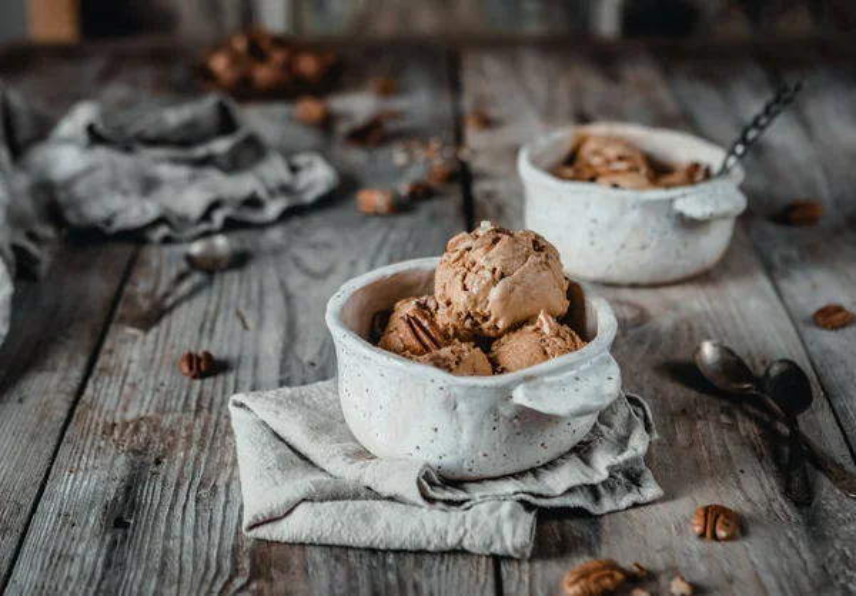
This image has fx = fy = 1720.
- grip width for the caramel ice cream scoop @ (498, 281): 57 mm
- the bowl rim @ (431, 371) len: 121 mm
